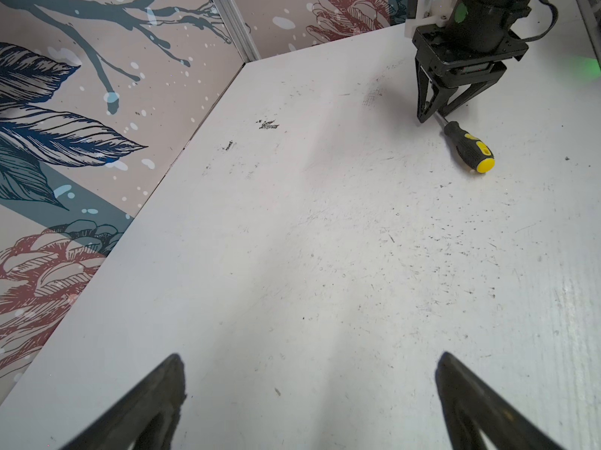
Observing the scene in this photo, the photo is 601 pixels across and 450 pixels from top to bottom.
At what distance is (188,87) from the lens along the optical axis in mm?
648

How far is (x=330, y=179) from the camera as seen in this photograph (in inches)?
14.58

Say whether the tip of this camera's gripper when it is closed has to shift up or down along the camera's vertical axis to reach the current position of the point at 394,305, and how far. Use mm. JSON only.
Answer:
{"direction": "down", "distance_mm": 25}

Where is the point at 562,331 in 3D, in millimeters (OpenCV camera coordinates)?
(204, 78, 192)

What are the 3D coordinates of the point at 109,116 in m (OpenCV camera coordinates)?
(-0.383, -0.205, 0.514)

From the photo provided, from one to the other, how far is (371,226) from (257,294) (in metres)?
0.160

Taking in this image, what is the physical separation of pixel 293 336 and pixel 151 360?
194 millimetres

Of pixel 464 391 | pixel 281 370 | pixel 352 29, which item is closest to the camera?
pixel 464 391

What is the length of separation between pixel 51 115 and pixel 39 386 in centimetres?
40.2

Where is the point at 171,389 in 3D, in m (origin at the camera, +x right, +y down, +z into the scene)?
(-0.044, 0.052, 0.088)

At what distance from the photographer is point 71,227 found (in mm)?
476

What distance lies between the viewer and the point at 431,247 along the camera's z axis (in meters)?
0.264

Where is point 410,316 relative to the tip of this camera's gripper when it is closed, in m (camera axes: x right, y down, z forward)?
(0.103, 0.032, 0.142)

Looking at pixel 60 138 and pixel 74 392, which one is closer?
pixel 74 392

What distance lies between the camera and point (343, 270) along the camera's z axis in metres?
0.288

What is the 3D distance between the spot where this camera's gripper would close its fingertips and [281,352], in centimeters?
19.0

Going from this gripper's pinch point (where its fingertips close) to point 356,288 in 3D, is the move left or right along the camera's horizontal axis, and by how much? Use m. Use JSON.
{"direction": "right", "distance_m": 0.059}

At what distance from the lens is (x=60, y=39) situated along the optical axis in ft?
1.454

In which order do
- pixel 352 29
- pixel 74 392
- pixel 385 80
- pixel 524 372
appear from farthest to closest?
1. pixel 352 29
2. pixel 385 80
3. pixel 74 392
4. pixel 524 372

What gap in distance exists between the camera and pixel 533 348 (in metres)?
0.193

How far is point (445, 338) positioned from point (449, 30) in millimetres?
287

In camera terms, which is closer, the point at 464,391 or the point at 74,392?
the point at 464,391

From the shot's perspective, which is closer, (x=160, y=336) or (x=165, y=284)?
(x=160, y=336)

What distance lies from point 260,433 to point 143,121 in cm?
60.1

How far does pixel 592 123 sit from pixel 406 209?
0.703 ft

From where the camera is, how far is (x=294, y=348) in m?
0.264

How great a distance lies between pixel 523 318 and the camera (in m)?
0.205
